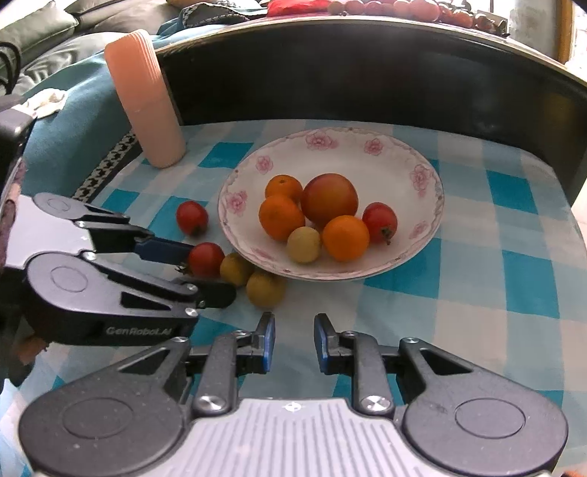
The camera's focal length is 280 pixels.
| distance camera to the spot at pixel (229, 362) | 7.5 centimetres. |
| the spot at pixel (194, 190) distance from lens | 30.1 centimetres. |
| depth at the spot at pixel (203, 63) | 32.0 centimetres. |
| camera range to the spot at pixel (169, 210) | 28.4 centimetres. |
| far object the spot at pixel (322, 350) vs the spot at pixel (254, 289) | The spot at pixel (254, 289). |
| the spot at pixel (229, 362) distance from the spot at pixel (85, 229) | 13.1 centimetres. |
| depth to the spot at pixel (85, 229) | 13.6 centimetres. |
